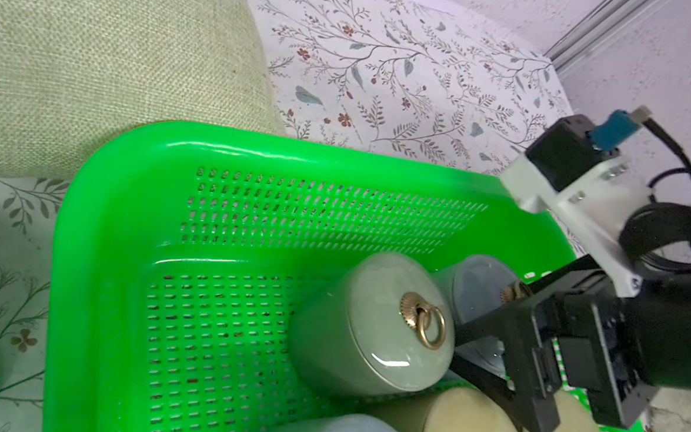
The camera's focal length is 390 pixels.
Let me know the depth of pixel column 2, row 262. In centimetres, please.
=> The estimated depth of pixel column 2, row 262 from the camera is 20.2 cm.
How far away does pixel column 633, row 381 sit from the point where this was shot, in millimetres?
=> Pixel column 633, row 381 is at a depth of 220 mm.
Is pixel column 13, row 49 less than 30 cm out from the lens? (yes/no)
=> Yes.
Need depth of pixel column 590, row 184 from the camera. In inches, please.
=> The distance between the lens and pixel column 590, row 184 is 9.0 in.
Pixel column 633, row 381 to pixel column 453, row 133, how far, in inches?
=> The distance from pixel column 633, row 381 to pixel column 453, row 133 is 13.3 in.
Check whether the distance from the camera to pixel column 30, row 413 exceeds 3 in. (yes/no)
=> Yes.
